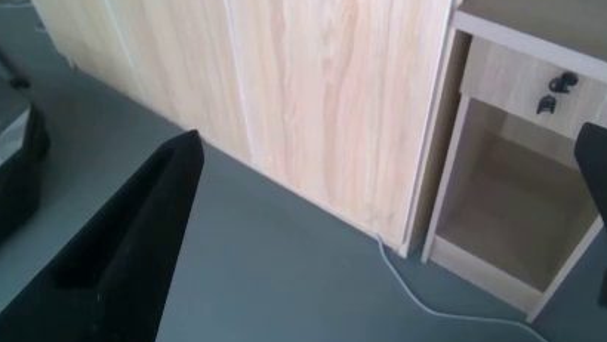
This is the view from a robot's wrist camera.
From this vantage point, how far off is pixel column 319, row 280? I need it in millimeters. About 1108 mm.
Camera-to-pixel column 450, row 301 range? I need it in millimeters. 1055 mm or so.
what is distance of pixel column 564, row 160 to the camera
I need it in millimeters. About 1100 mm from the camera.
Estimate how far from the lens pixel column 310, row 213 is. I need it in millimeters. Roughly 1217 mm.
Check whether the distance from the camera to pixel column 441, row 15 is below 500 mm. nope
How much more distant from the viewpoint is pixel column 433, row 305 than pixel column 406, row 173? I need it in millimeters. About 152 mm.
